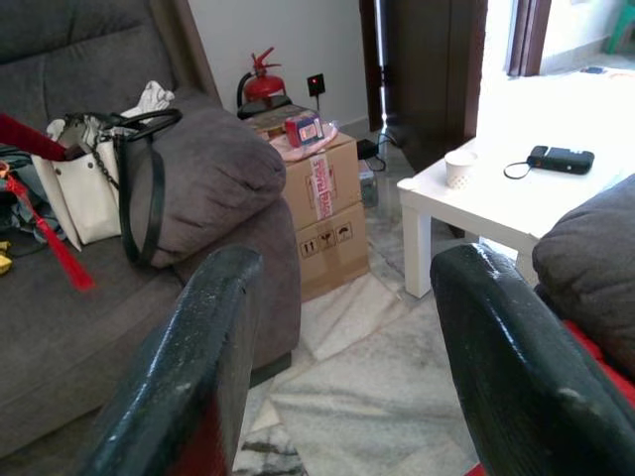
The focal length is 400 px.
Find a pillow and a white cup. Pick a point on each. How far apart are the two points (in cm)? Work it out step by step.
Pillow: at (585, 258), depth ≈ 37.8 cm
White cup: at (459, 161), depth ≈ 84.3 cm
Gap across the image ≈ 18.2 cm
Depth gap = 84.3 - 37.8 = 46.5 cm
Distance = √(gap across the image² + depth gap²) = √(18.2² + 46.5²) = 49.9 cm
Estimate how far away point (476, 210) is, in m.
0.796
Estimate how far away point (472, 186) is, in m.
0.857
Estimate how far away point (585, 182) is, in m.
0.812
